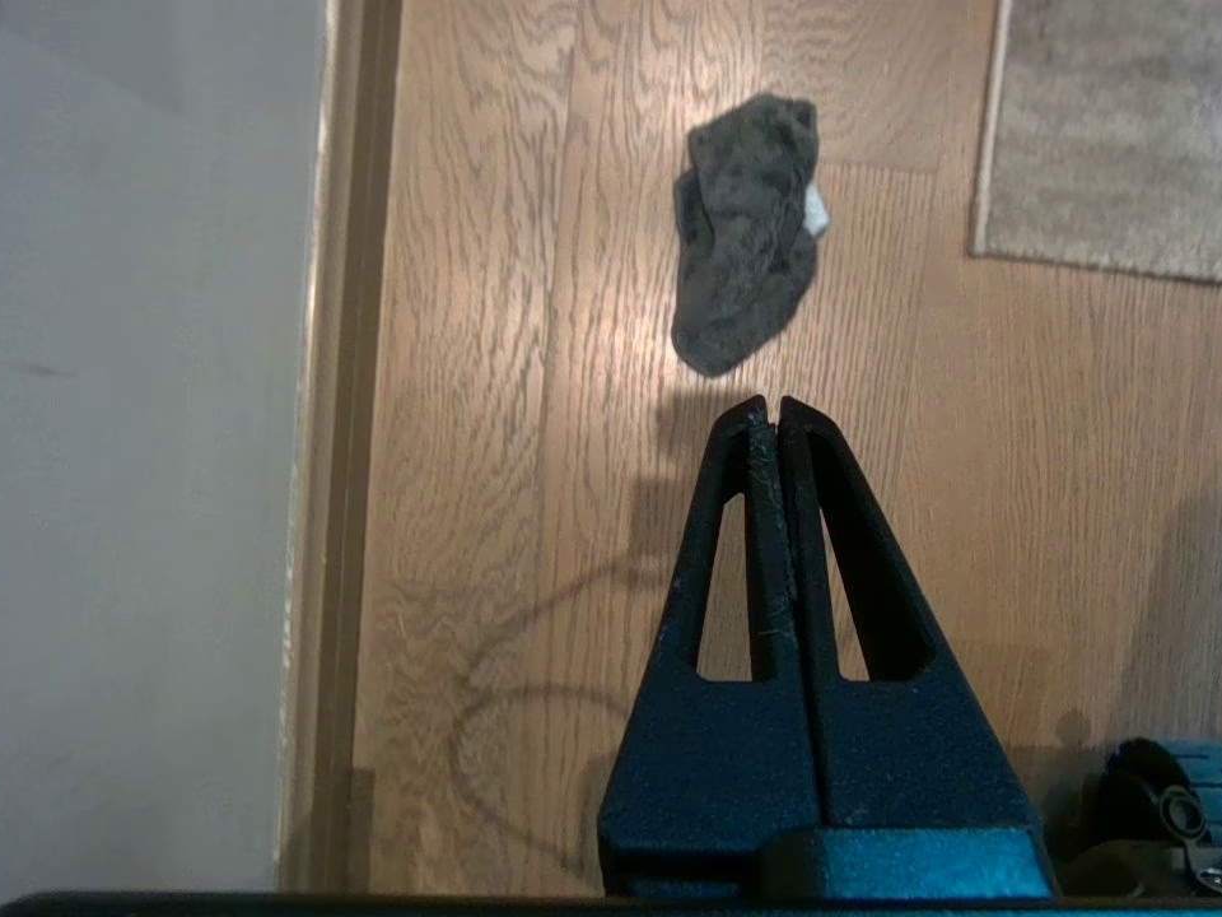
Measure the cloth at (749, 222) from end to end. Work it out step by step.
Physical span ≈ 16.4 cm
Endpoints: (748, 357), (751, 97)
Span in pixels = √((751 − 748)² + (357 − 97)²) = 260 px
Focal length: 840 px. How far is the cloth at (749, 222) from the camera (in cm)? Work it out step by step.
Distance = focal length × physical span ÷ span in pixels = 840 × 16.4 ÷ 260 = 53.0 cm
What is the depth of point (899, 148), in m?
0.565
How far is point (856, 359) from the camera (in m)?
0.581
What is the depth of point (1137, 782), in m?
0.544
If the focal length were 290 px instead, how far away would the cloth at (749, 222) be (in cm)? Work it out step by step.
Distance = focal length × physical span ÷ span in pixels = 290 × 16.4 ÷ 260 = 18.3 cm
